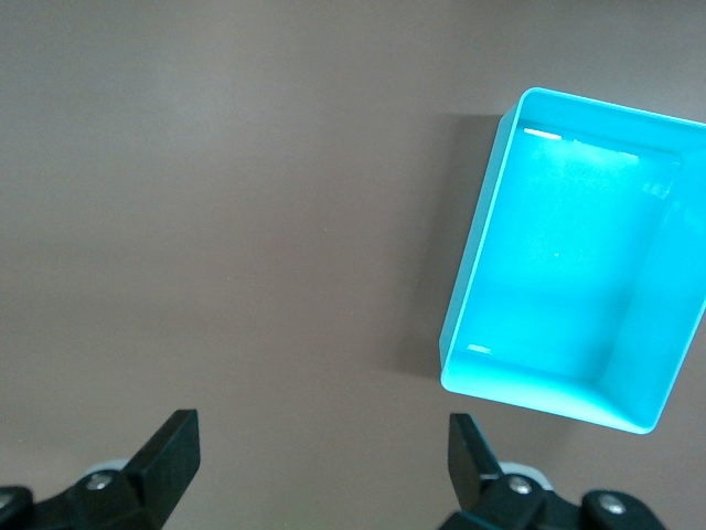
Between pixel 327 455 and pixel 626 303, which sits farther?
pixel 327 455

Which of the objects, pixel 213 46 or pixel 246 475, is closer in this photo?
pixel 213 46

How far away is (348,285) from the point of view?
1.819 ft

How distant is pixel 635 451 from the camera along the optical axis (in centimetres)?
57.6

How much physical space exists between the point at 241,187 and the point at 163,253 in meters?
0.14

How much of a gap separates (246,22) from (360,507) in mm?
663

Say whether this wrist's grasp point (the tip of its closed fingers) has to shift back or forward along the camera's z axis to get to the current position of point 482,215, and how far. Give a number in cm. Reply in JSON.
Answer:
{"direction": "forward", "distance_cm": 29.9}

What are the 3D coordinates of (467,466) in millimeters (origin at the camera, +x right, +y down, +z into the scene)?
(32, 57, 122)

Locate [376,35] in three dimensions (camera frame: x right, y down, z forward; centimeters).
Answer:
(2.4, -26.8, 49.2)

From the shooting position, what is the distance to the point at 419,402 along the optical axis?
581 millimetres

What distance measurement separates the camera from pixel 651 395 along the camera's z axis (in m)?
0.47

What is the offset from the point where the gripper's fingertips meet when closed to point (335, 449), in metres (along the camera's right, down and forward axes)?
(-0.017, 0.200, 0.439)

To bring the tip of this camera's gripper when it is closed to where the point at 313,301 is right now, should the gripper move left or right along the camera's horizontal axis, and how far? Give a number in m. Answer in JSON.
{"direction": "left", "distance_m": 0.044}

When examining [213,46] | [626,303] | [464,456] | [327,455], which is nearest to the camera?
[464,456]

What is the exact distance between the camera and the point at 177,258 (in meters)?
0.56

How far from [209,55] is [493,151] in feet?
1.17

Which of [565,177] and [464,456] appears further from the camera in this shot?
[565,177]

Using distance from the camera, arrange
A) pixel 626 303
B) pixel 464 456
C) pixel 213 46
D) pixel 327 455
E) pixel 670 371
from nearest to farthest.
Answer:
pixel 464 456 < pixel 670 371 < pixel 213 46 < pixel 626 303 < pixel 327 455

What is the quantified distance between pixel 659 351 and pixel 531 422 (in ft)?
0.61

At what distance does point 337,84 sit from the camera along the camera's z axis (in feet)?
1.66

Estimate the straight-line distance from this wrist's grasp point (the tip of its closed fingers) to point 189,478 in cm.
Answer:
5.1

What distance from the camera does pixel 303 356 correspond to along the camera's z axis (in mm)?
577

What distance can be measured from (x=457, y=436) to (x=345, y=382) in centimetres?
46.3

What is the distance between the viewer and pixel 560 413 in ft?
1.52

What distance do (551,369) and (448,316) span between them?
16.3cm

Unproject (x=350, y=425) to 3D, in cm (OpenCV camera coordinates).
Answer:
(-0.8, 22.2, 59.4)

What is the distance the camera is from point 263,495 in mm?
625
